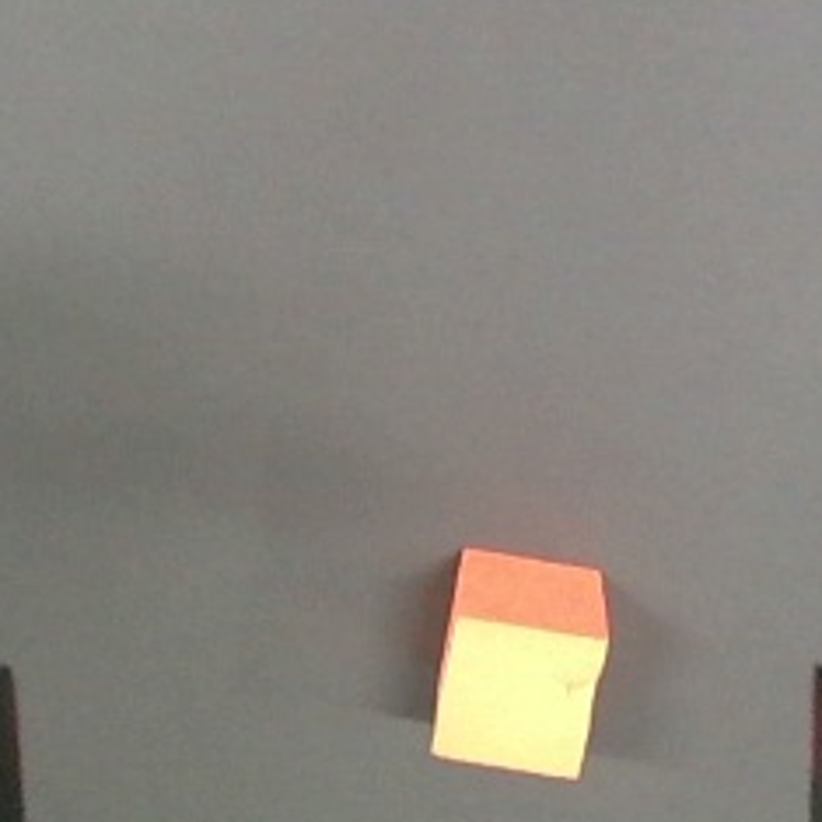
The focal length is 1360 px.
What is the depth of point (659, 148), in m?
0.542
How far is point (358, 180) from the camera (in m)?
0.547
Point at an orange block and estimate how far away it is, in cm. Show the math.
Location: (526, 634)
Opposite edges: (506, 769), (540, 562)
Size in pixels = √((540 - 506)² + (769 - 562)²) = 210 px
Real size ≈ 8.2 cm
Depth = focal length × real size / size in pixels = 1360 × 8.2 / 210 = 53.1 cm
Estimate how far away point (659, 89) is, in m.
0.537
